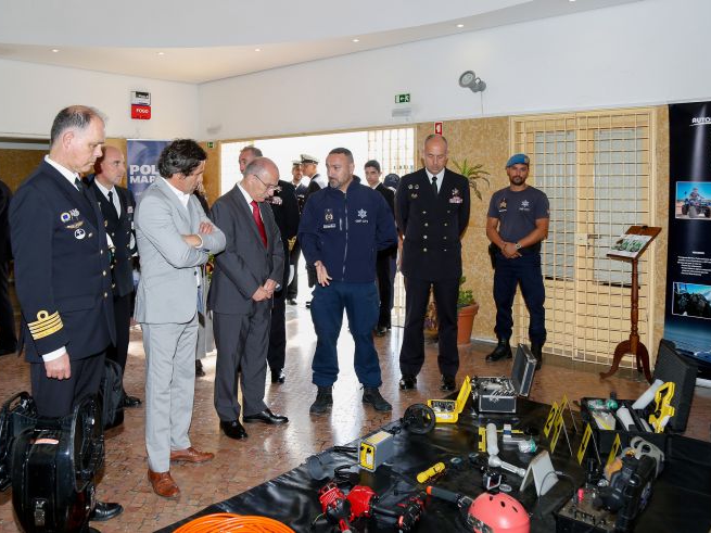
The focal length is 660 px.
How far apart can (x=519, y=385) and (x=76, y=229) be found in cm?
259

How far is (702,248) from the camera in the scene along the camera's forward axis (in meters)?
5.44

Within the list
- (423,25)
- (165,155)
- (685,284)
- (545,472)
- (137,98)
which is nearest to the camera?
(545,472)

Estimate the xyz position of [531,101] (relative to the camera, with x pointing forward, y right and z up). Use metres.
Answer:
(6.48, 1.72, 1.61)

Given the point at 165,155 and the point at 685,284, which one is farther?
the point at 685,284

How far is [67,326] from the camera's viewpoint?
2.64 metres

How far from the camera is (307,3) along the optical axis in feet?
23.9

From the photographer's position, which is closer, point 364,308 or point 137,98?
point 364,308

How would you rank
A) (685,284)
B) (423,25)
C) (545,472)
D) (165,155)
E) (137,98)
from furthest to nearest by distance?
1. (137,98)
2. (423,25)
3. (685,284)
4. (165,155)
5. (545,472)

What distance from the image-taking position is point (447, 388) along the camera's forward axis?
5.09m

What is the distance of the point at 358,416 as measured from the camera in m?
4.50

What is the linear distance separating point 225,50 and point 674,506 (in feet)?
22.6

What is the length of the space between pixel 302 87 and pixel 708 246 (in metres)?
5.24

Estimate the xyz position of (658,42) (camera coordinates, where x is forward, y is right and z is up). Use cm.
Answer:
(568, 257, 190)

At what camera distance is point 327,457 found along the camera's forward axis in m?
3.10

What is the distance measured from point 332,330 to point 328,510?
81.5 inches

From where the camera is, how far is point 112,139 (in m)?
9.16

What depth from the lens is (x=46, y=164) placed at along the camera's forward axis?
8.71 feet

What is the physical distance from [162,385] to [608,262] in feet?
14.8

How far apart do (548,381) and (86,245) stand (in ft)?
13.2

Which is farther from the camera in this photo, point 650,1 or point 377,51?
point 377,51

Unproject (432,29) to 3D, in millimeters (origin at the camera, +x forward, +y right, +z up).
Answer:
(6808, 792, 2440)

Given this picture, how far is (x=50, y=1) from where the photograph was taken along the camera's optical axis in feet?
24.5
